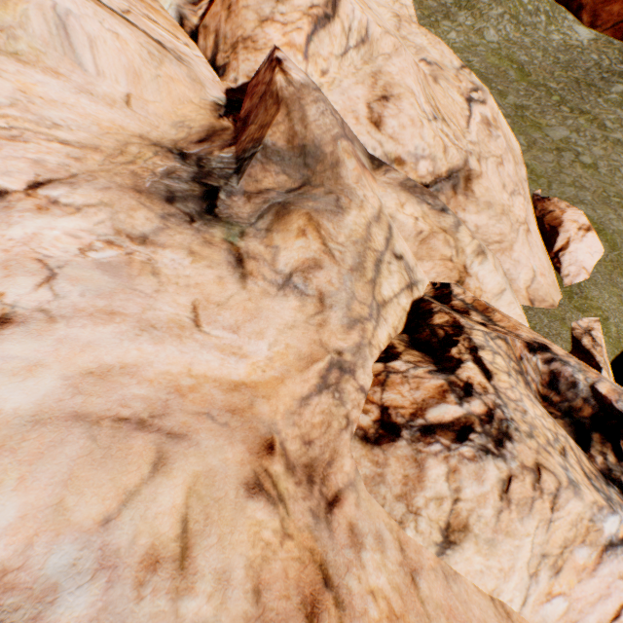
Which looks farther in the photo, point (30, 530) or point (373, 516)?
point (373, 516)

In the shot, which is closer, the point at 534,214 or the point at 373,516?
the point at 373,516

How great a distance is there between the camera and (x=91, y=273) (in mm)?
3820

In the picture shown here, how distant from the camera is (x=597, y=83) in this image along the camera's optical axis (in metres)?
18.8

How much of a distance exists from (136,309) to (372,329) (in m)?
3.42

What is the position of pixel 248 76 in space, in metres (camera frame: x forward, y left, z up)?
(8.26, 1.66, 6.23)

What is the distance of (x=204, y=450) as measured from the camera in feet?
10.0

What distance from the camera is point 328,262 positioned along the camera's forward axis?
519cm

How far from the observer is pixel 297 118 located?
6.38 meters

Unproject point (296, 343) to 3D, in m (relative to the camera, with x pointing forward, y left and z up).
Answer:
(4.53, 0.22, -0.46)

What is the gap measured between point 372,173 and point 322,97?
1985 mm

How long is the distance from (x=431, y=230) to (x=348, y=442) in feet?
18.1

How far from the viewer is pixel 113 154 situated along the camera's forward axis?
5641 mm

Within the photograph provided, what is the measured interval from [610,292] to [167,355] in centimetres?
1407

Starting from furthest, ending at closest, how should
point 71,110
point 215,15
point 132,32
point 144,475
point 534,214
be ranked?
point 534,214, point 215,15, point 132,32, point 71,110, point 144,475

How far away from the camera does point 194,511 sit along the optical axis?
2.60 m

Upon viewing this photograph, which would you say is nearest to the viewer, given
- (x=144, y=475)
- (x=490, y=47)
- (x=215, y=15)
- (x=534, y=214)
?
(x=144, y=475)

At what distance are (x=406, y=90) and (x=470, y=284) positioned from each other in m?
5.86

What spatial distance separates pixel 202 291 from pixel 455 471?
13.1 feet

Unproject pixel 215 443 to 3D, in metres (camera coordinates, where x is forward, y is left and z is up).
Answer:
(3.16, 0.97, -1.34)

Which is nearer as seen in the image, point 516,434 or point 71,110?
point 516,434

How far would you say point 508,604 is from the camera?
3.38m

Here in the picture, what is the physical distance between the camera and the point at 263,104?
6.77 metres
